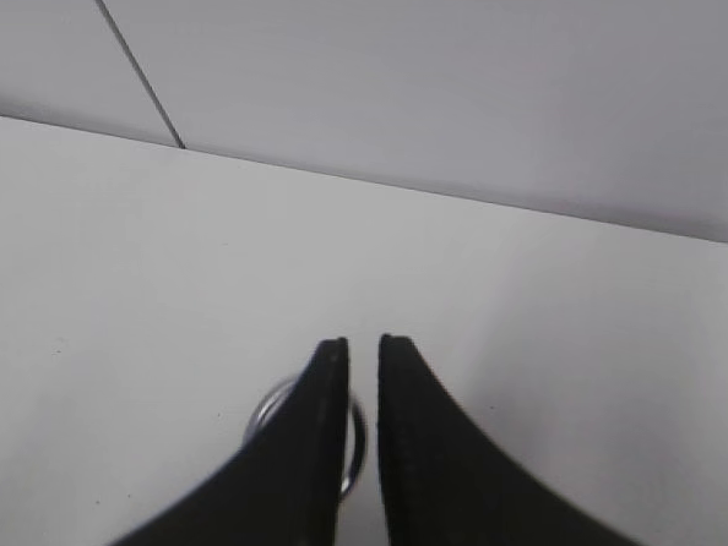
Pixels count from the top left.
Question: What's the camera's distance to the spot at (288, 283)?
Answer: 32.3 cm

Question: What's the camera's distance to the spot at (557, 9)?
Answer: 22.7 cm

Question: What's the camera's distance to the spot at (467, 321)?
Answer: 28.5 cm

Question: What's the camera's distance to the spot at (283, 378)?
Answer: 29.3 cm

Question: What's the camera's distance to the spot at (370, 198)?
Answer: 34.4 cm

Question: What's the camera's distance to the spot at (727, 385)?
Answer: 24.2 cm

